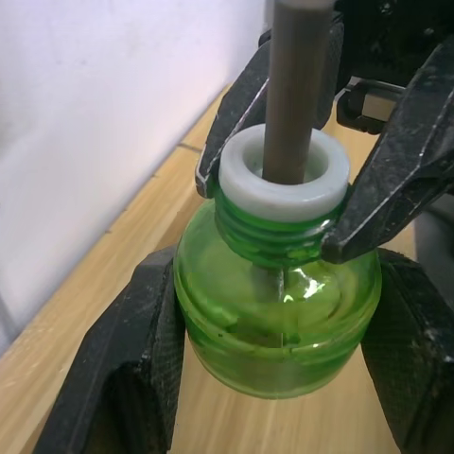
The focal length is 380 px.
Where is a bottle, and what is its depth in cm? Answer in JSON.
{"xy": [278, 317], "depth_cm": 6.5}
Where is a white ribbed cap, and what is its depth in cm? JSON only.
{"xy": [268, 200], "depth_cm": 5.6}
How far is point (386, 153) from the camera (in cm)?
6.7
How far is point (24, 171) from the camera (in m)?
0.265
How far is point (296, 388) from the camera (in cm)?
7.4
